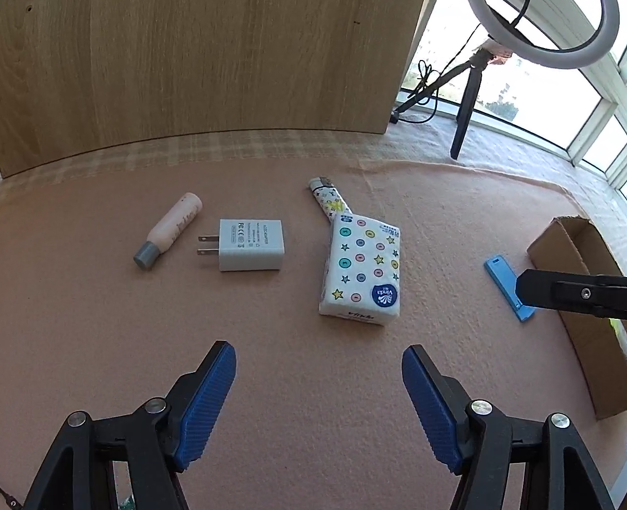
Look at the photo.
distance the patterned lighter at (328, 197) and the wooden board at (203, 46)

21.6 cm.

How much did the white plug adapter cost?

Can't tell from the photo

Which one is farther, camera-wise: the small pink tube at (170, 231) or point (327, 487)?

The small pink tube at (170, 231).

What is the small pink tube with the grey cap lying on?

A pinkish-brown cloth

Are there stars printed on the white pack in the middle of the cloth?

Yes, the white pack has stars printed on it.

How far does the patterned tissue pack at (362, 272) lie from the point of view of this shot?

20.0 cm.

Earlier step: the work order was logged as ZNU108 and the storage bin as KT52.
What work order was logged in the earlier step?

ZNU108

